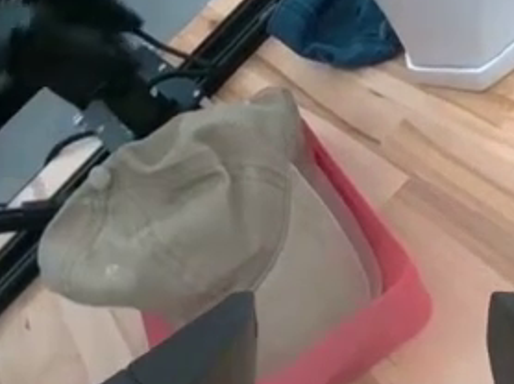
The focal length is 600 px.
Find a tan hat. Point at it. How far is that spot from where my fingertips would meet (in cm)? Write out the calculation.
Where the fingertips would meet: at (379, 318), depth ~ 10.9 cm
Tan hat: at (204, 218), depth ~ 37.2 cm
Ahead = object depth - fingertip depth = 37.2 - 10.9 = 26.3 cm
Right of the fingertips ~ -8.3 cm
Down from the fingertips ~ -1.7 cm
Straight-line distance = sqrt(ahead**2 + right**2 + down**2) = sqrt(26.3**2 + (-8.3)**2 + (-1.7)**2) = 27.6 cm
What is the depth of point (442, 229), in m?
0.441
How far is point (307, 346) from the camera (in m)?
0.394
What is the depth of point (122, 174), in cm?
39.4
